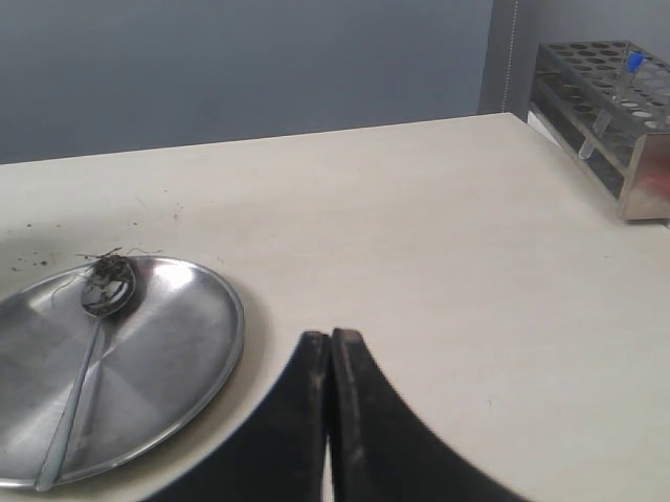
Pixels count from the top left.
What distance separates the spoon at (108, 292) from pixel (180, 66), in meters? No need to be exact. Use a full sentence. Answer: The actual distance between the spoon at (108, 292) and pixel (180, 66) is close to 0.59 m.
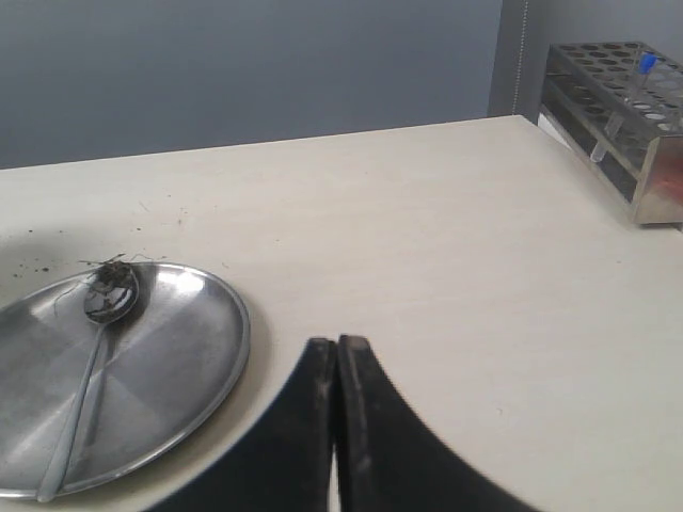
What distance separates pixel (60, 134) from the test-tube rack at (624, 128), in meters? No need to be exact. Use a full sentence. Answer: The actual distance between pixel (60, 134) and the test-tube rack at (624, 128) is close to 0.85 m.
